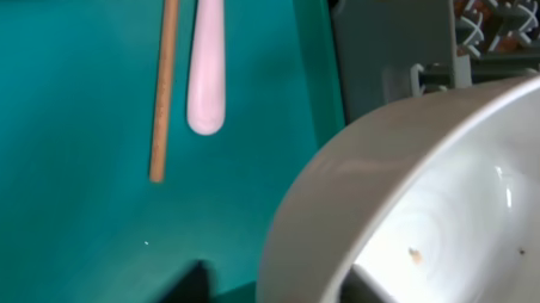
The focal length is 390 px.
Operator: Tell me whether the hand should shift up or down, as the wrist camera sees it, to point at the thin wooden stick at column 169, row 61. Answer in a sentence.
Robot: The gripper, to aim squarely at the thin wooden stick at column 169, row 61, must move in the image up.
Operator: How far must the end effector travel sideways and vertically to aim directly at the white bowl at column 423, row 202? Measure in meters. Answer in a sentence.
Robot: To aim the arm at the white bowl at column 423, row 202, jog it 0.046 m right and 0.004 m up.
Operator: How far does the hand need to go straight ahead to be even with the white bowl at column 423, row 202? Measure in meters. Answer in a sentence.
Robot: The fingertips would come level with the white bowl at column 423, row 202 after a forward move of 0.026 m.
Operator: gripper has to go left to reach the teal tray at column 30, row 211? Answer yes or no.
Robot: Yes.
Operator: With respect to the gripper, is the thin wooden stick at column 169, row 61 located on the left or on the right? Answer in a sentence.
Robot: Aligning the TCP with the thin wooden stick at column 169, row 61 requires a shift to the left.
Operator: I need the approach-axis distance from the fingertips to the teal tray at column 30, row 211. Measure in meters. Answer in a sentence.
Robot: Along the gripper's pointing direction, the teal tray at column 30, row 211 lies ahead of the fingertips by 0.097 m.
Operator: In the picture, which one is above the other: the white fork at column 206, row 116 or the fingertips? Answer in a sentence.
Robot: The white fork at column 206, row 116 appears above the fingertips in the picture.
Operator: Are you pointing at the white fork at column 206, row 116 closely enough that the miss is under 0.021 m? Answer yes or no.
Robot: No.
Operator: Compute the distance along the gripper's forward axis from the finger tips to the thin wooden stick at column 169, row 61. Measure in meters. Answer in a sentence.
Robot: The fingertips would come level with the thin wooden stick at column 169, row 61 after a forward move of 0.139 m.
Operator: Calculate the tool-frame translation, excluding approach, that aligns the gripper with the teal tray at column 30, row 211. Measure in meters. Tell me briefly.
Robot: Go 0.129 m left and 0.051 m down.
